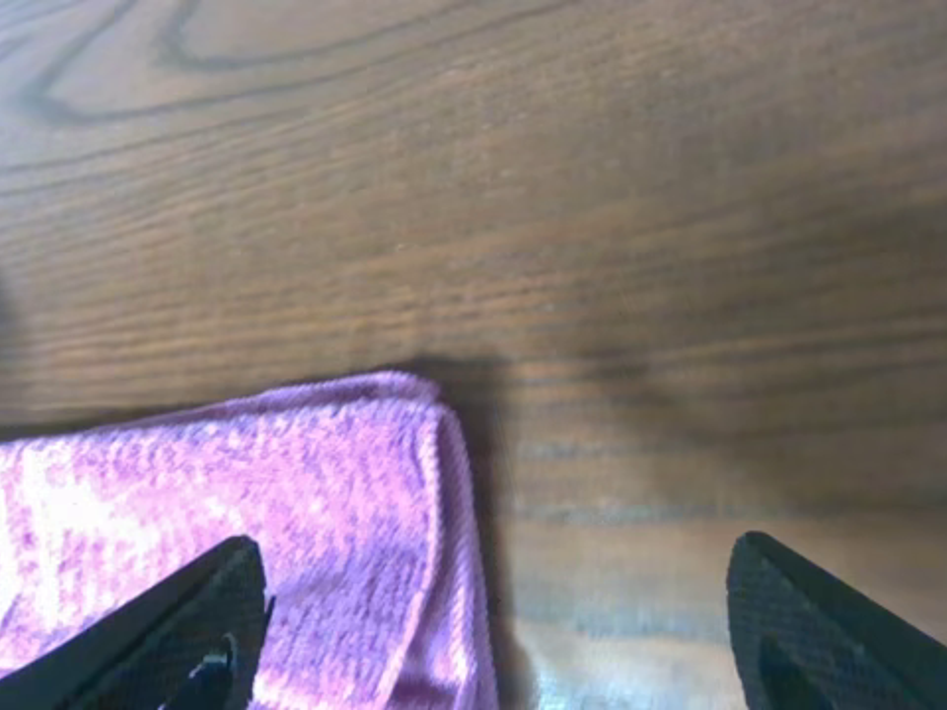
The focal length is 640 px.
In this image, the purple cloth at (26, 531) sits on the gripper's left.
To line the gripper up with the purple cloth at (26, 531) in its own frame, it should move 16.1 cm to the left and 7.7 cm down.
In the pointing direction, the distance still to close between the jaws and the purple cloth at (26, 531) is 10.2 cm.
